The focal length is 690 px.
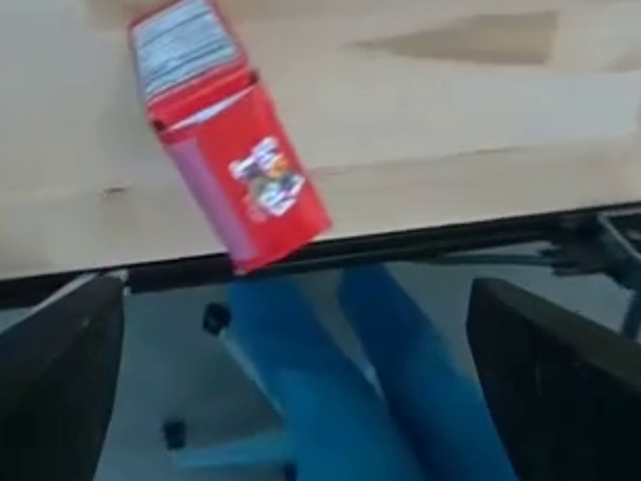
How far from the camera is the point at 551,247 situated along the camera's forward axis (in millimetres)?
462

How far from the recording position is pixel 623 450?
0.08m

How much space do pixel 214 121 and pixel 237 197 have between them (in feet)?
0.10

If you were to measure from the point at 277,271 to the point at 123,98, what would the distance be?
0.14 metres

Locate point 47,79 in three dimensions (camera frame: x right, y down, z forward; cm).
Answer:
(-13.5, -8.0, 32.0)

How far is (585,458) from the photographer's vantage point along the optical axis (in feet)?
0.27

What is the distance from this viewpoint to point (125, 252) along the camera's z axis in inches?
15.42

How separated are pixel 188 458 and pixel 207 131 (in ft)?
5.26

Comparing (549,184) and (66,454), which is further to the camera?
(549,184)

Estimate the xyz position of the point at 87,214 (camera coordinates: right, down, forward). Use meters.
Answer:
(-0.131, -0.015, 0.370)

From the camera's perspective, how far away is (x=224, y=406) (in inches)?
63.66

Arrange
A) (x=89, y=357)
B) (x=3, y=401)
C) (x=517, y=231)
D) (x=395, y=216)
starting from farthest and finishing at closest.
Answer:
1. (x=517, y=231)
2. (x=395, y=216)
3. (x=89, y=357)
4. (x=3, y=401)

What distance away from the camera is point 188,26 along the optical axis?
0.27m

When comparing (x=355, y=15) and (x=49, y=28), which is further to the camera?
(x=355, y=15)

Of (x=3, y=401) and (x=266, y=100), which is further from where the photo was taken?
(x=266, y=100)

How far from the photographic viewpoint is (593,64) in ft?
1.32

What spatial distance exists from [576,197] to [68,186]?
0.32 m

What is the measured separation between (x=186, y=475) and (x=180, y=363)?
0.39 meters

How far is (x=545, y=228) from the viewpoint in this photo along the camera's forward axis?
46.3 centimetres

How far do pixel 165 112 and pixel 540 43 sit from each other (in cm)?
24.9

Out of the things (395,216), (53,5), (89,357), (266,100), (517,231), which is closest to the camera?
(89,357)

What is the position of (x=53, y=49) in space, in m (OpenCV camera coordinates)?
(-0.129, -0.092, 0.311)

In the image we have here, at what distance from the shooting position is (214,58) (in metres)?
0.24
